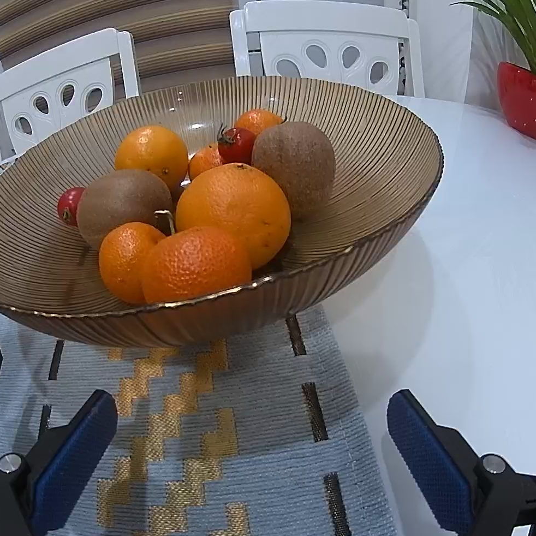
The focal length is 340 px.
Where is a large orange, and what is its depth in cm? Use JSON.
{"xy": [234, 215], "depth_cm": 15.1}
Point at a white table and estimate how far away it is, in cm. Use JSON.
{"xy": [523, 289], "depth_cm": 16.5}
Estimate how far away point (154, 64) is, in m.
1.325
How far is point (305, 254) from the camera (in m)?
0.185
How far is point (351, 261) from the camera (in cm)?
8.9
